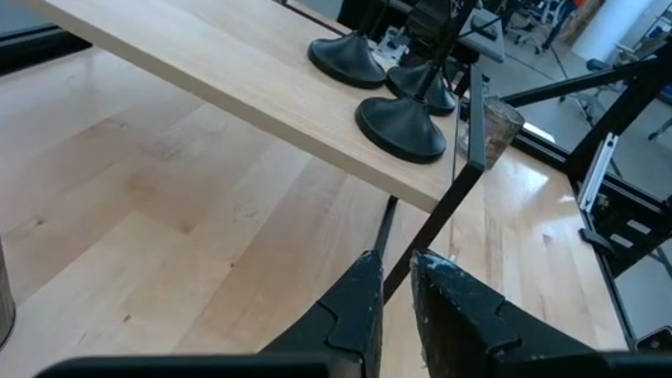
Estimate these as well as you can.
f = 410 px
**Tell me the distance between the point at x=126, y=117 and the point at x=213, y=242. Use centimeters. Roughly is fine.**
18 centimeters

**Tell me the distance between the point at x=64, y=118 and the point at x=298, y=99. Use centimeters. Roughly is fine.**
26 centimeters

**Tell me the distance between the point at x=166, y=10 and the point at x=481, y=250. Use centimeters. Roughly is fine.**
40 centimeters

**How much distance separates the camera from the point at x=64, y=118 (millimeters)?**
389 millimeters

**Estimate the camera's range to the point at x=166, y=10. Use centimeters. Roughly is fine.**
30 centimeters

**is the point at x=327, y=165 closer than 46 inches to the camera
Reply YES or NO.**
YES

